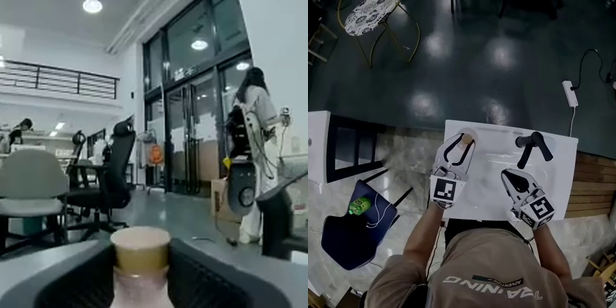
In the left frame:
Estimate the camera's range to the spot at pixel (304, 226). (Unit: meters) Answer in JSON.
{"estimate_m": 1.9}

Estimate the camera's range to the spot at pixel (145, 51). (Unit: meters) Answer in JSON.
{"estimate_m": 6.0}

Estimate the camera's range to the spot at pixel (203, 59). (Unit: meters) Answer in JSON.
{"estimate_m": 4.2}

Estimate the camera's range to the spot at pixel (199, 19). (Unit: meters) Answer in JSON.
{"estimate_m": 4.2}

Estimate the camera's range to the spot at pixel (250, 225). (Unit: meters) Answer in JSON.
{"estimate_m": 1.7}

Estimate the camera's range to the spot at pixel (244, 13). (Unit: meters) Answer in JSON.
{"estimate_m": 2.8}

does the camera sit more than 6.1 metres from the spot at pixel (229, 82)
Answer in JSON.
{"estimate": false}

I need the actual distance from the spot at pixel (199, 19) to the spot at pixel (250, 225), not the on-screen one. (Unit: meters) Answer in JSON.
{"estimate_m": 4.5}

